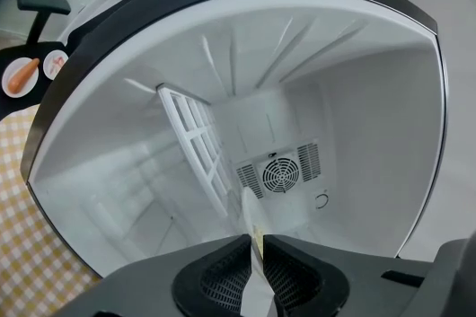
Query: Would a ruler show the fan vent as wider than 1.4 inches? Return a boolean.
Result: true
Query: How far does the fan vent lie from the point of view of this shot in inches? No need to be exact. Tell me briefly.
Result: I'd estimate 11 inches.
